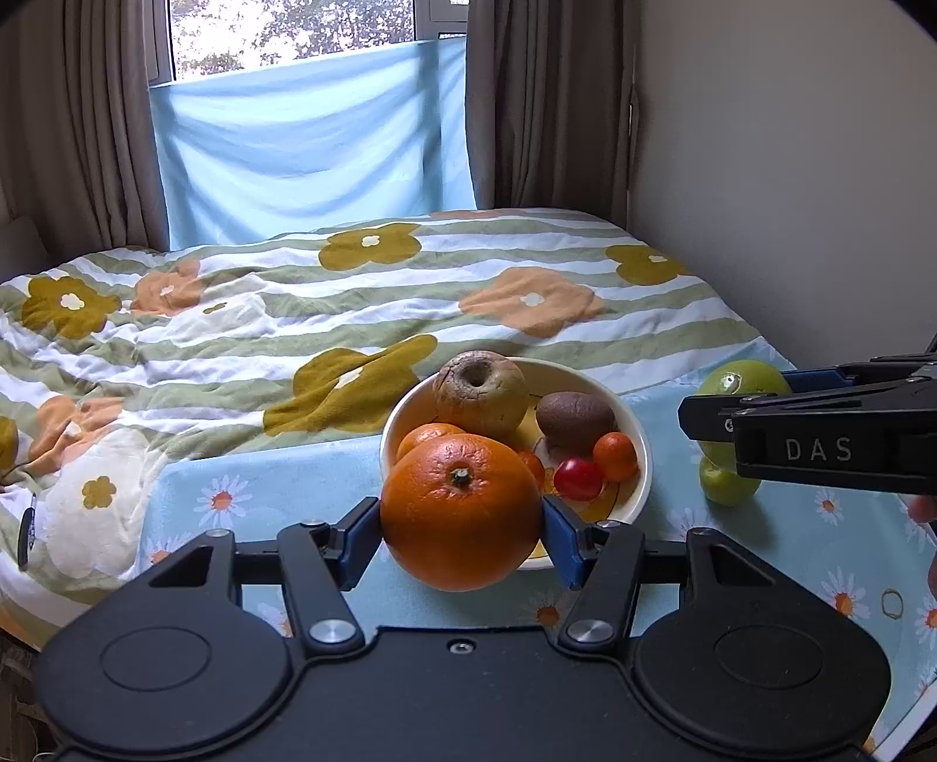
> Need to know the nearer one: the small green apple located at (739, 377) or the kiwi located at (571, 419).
The nearer one is the small green apple.
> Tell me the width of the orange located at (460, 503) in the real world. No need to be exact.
Maybe 51 mm.
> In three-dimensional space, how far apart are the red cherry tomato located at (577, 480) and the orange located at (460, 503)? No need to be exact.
Estimated: 191 mm.
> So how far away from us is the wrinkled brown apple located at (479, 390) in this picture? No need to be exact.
Looks like 313 mm.
